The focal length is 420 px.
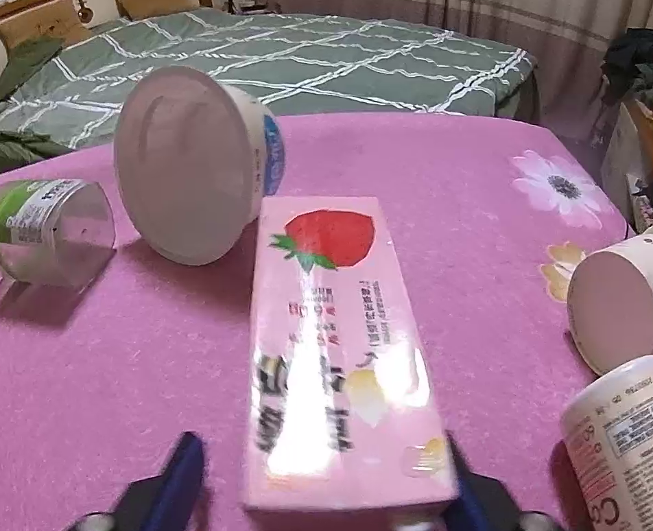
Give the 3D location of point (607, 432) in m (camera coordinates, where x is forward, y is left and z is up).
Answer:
(0.096, -0.083, -0.044)

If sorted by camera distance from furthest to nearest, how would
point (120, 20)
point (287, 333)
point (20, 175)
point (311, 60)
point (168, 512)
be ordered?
point (120, 20), point (311, 60), point (20, 175), point (287, 333), point (168, 512)

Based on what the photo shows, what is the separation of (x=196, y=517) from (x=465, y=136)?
27.7 cm

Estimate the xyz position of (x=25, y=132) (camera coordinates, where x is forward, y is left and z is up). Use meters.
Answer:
(0.946, 0.842, 0.424)

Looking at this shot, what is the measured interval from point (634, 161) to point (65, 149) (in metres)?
1.733

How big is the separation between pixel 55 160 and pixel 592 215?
0.365 metres

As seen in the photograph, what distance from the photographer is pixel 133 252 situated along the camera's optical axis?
20.5cm

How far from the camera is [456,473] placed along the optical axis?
3.40 inches

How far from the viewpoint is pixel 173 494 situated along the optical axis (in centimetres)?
7.9

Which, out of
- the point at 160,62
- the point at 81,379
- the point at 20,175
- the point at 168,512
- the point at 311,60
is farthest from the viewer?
the point at 160,62

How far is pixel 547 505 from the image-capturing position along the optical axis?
0.358 feet

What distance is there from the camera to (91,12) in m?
1.722

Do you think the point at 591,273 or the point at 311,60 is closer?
the point at 591,273

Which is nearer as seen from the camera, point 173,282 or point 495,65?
point 173,282

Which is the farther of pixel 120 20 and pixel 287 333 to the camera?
pixel 120 20

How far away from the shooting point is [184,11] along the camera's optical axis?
2.007 metres

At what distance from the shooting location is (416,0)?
2361 millimetres

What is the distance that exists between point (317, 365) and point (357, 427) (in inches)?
0.79

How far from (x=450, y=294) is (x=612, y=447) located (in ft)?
0.328

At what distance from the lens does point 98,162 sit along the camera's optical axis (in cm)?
24.9

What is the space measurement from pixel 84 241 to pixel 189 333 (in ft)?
0.250

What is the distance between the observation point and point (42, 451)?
0.119 metres

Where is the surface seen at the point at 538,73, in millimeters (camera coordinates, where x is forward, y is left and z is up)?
(2212, -1304, 1248)
